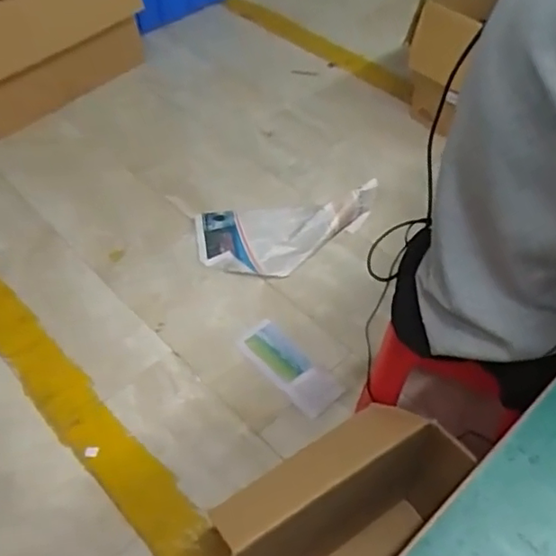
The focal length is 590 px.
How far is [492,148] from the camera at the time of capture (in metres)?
0.601

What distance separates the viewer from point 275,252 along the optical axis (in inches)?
60.87

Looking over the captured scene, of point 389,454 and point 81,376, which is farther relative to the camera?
point 81,376

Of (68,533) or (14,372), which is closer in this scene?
(68,533)

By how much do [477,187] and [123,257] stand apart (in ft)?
3.279

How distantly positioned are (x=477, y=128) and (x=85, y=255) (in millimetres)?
1115

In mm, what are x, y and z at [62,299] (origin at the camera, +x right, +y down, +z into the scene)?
(-501, 50, 1420)

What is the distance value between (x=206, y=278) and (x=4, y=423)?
21.38 inches

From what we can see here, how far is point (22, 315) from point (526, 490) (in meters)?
1.223

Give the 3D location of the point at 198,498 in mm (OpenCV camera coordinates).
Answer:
(-153, 427, 1150)

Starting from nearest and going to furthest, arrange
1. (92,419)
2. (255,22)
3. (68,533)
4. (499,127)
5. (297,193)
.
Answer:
(499,127), (68,533), (92,419), (297,193), (255,22)

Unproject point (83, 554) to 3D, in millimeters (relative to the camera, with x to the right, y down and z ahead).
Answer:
(-346, 494, 1072)

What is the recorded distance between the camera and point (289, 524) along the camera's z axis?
2.753ft

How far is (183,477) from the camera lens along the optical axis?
118.0 cm

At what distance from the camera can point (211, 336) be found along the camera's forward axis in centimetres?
139.6

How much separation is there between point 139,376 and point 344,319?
47.9 cm

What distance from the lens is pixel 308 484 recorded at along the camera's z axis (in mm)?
859

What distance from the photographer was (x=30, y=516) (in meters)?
1.108

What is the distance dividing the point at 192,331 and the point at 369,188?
611mm

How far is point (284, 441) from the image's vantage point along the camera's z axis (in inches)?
48.25

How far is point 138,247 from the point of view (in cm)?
145.4

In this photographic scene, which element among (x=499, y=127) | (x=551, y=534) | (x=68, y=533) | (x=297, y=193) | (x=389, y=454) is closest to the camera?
(x=551, y=534)

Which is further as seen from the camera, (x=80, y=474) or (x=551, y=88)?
(x=80, y=474)
